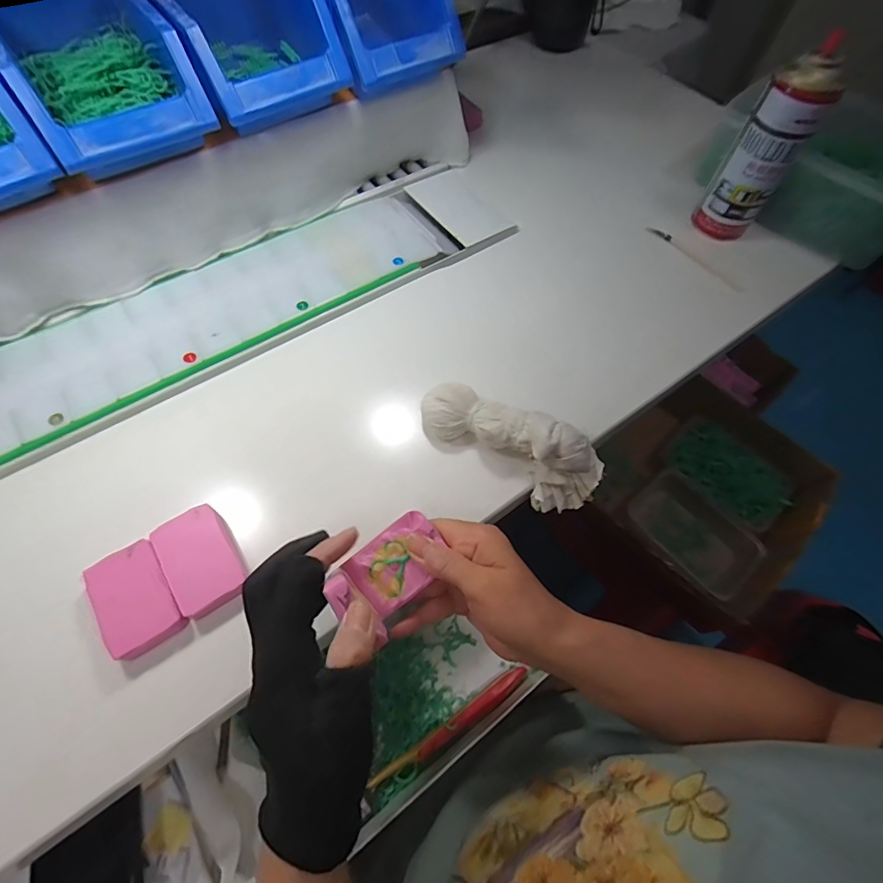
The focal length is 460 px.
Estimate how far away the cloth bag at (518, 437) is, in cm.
38.5
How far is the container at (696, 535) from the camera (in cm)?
63.4
